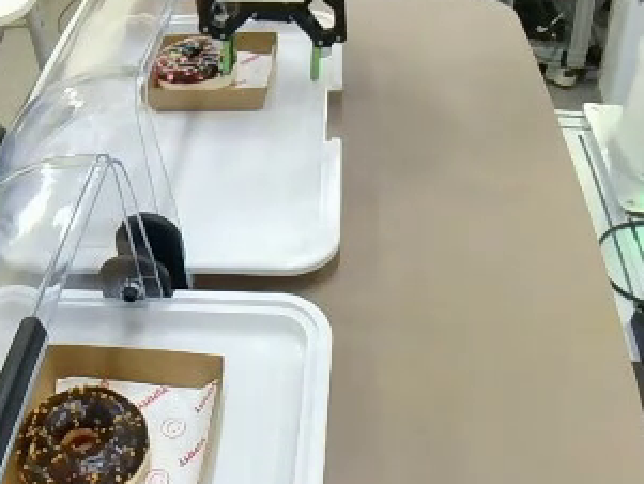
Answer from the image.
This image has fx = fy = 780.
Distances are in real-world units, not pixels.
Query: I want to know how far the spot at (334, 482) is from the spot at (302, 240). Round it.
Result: 23 centimetres
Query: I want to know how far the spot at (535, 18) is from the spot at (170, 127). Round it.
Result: 197 centimetres
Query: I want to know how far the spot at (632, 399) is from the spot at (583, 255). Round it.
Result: 16 centimetres
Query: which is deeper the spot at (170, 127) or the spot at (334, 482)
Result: The spot at (170, 127)
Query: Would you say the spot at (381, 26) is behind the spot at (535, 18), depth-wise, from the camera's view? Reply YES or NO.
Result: NO
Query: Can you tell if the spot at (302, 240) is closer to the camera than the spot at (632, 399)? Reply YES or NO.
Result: NO
